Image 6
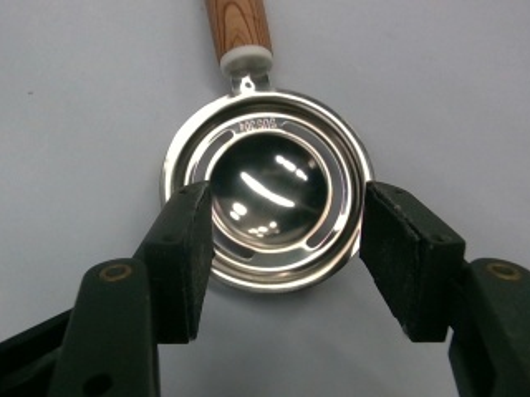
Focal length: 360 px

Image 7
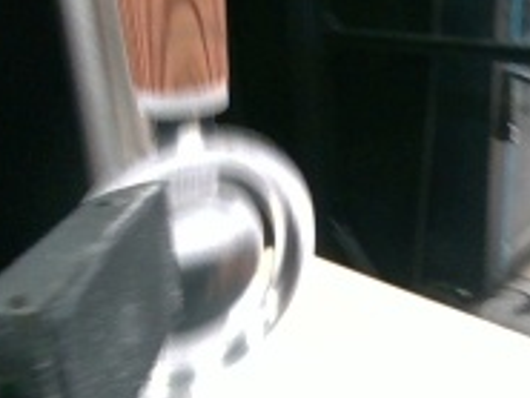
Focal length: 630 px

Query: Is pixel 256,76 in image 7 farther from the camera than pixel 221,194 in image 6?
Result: yes
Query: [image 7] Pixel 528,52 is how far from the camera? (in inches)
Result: ~43 in
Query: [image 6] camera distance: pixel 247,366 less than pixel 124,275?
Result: no
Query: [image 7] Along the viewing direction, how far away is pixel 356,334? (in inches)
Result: ~21 in
